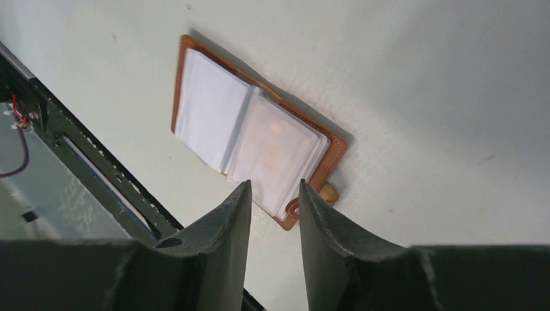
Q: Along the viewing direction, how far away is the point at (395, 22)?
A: about 149 mm
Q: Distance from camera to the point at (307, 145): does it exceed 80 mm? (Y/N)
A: Y
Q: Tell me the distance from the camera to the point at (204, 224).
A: about 88 mm
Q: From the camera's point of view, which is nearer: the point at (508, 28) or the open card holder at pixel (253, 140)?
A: the point at (508, 28)
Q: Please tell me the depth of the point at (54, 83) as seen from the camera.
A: about 393 mm
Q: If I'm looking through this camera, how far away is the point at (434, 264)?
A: about 31 mm
